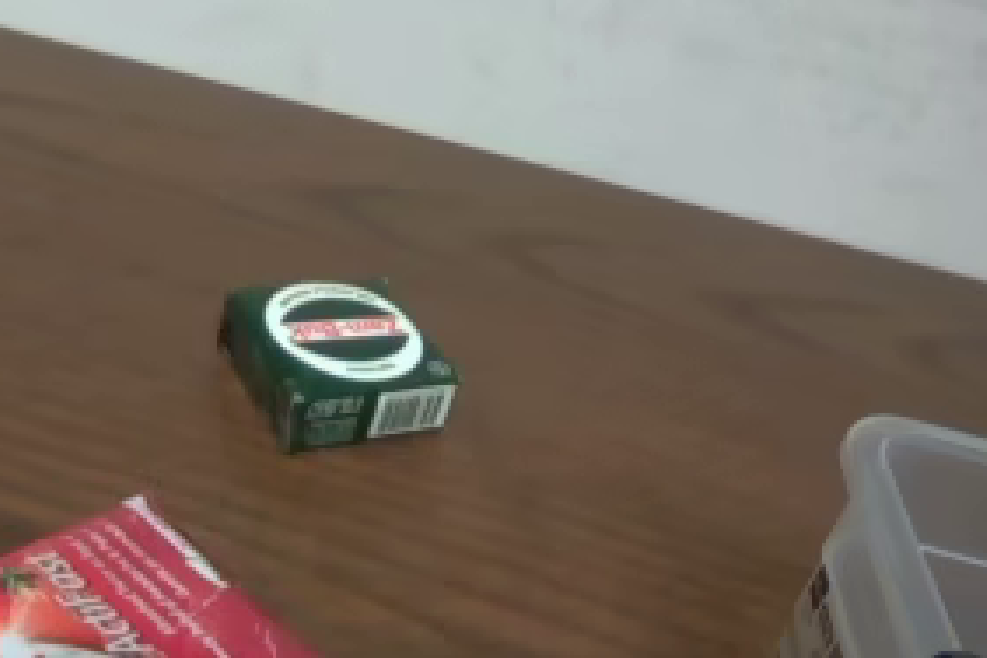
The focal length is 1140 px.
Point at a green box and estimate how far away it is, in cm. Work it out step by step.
Pixel: (344, 369)
Opposite edges: (240, 373), (434, 349)
Size in the image = sqrt((434 - 240)^2 + (373 - 349)^2) = 195 px
True size: about 6.7 cm
Distance = focal length * true size / size in the image = 1140 * 6.7 / 195 = 39.2 cm
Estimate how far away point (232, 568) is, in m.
0.33
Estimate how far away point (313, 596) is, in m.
0.33
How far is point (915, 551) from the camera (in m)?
0.24
